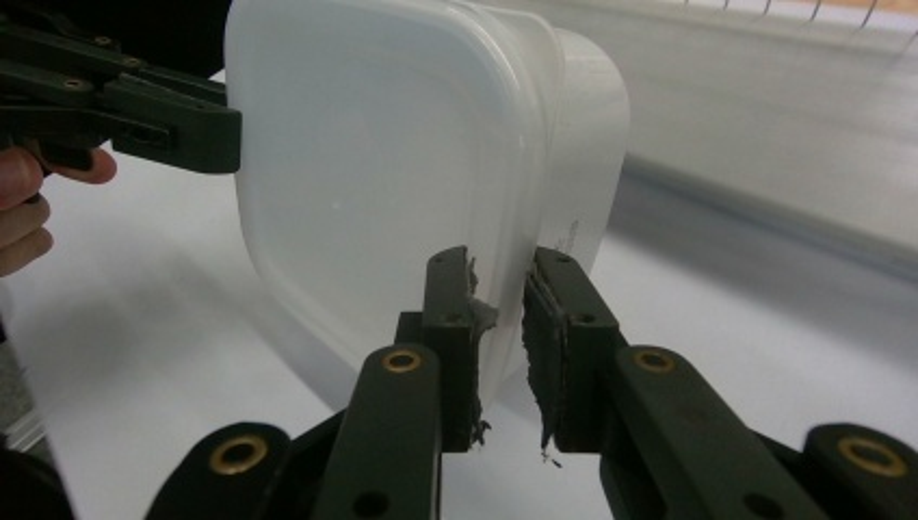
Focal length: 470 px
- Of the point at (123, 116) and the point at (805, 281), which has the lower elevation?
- The point at (805, 281).
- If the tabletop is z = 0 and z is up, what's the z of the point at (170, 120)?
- 4.5 inches.
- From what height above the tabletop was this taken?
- 7.6 inches.
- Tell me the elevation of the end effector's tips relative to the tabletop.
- 3.9 inches.
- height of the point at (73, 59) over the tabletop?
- 5.1 inches.
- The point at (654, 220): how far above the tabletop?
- 0.0 inches.
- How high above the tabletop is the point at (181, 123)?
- 4.4 inches.
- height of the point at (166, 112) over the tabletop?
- 4.6 inches.
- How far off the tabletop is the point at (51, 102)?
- 5.1 inches.
